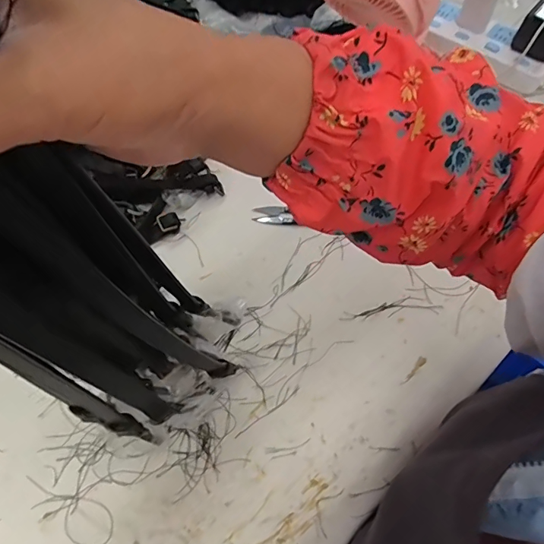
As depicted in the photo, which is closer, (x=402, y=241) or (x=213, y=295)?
(x=402, y=241)

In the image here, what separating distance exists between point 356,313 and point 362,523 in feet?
0.643

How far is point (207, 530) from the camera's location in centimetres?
36.5

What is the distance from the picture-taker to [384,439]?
38.8cm

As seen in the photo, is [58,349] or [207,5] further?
[207,5]

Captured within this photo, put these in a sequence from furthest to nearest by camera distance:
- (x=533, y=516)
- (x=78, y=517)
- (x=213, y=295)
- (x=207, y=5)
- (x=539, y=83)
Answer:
(x=207, y=5), (x=539, y=83), (x=213, y=295), (x=78, y=517), (x=533, y=516)

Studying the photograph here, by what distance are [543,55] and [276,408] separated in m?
0.518

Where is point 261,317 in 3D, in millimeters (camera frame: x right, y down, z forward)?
(-10, 50, 455)

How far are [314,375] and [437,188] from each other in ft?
0.866

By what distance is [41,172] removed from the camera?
6.65 inches

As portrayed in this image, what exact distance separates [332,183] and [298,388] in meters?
0.258

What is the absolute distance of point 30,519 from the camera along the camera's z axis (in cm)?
38.0

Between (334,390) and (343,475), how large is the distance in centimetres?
7.7

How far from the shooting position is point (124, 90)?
0.137 meters

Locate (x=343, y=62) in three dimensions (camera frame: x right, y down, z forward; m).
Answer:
(0.030, -0.086, 0.185)

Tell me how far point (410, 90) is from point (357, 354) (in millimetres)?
290

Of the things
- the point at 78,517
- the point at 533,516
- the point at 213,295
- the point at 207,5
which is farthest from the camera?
the point at 207,5

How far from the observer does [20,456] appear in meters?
0.406

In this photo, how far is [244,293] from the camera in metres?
0.472

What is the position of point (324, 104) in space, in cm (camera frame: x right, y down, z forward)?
(2.2, -6.8, 18.3)

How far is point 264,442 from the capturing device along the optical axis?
39.6 centimetres

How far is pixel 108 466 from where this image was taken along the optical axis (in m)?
0.396
